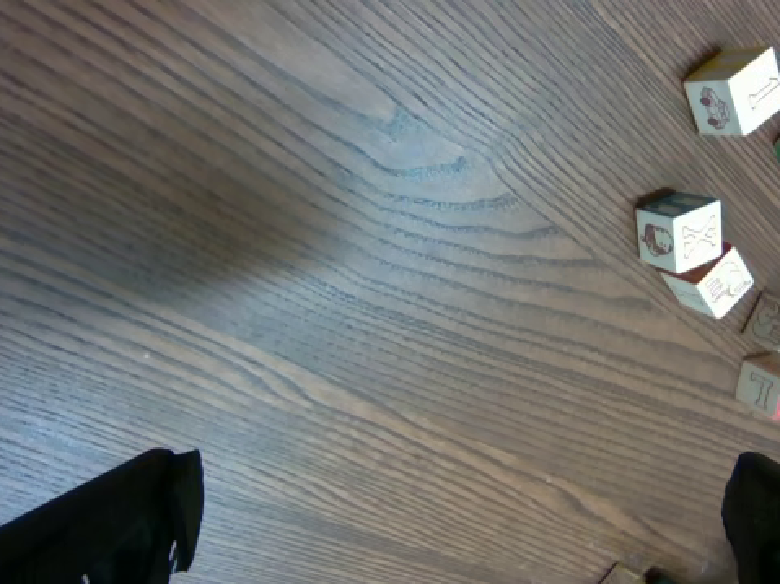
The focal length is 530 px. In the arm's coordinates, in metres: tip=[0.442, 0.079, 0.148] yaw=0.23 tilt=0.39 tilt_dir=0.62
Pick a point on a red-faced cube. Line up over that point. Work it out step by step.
Red-faced cube: pixel (775, 381)
Where the gripper would land: (317, 269)
Offset right in the picture: about 0.274 m
Offset up in the picture: about -0.089 m
Picture right, in the arm's axes = (cos(yaw), sin(yaw)) = (cos(0.23), sin(0.23)) = (0.974, 0.228)
Picture up, in the arm's axes = (-sin(yaw), cos(yaw)) = (-0.228, 0.974)
Move = offset right * picture right + offset up * picture up = 0.274 * (0.974, 0.228) + (-0.089) * (-0.228, 0.974) = (0.287, -0.024) m
Goal = tip + move = (0.442, 0.079) + (0.287, -0.024) = (0.729, 0.055) m
Length of the move = sqrt(0.287^2 + (-0.024)^2) = 0.288 m
Lined up before moving (within 0.02 m)? 0.288 >= 0.02, so no
